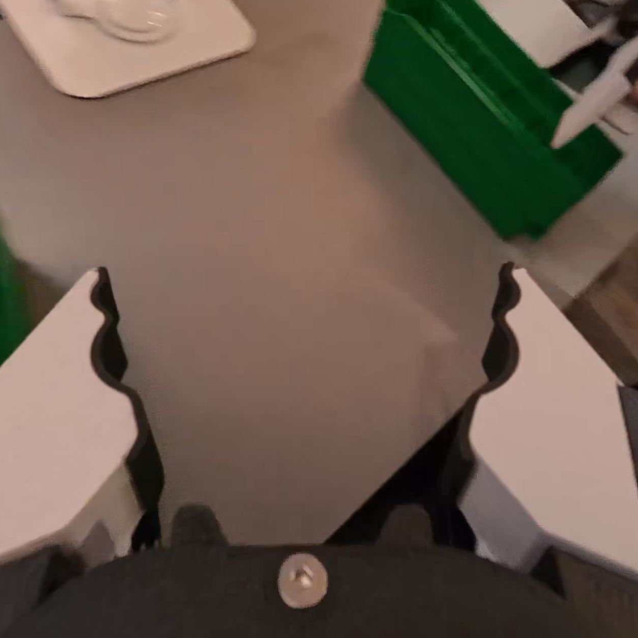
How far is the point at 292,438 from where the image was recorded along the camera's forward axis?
0.349 m

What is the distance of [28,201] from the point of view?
0.340 metres

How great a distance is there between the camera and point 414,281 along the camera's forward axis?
0.428m

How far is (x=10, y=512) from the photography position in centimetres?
6.0

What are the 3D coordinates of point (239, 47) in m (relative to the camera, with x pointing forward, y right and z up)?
(0.446, -0.091, 0.311)

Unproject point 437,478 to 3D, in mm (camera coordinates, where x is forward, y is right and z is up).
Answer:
(396, 110, -147)

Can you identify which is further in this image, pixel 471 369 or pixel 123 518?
pixel 471 369

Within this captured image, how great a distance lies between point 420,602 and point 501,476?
26mm

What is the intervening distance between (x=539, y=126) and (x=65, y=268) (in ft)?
1.673

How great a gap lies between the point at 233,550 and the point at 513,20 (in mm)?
802

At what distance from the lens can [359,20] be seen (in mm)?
519

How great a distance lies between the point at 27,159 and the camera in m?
0.349

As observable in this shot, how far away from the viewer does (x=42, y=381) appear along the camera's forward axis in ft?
0.266

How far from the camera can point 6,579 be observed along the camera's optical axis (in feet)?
0.176

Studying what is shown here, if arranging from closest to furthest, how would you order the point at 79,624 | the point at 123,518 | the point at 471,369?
1. the point at 79,624
2. the point at 123,518
3. the point at 471,369

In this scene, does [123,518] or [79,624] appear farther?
[123,518]

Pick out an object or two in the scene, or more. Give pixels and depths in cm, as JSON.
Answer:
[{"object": "grey table", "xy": [266, 178], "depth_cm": 41.2}]

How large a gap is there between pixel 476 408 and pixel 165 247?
1.120ft
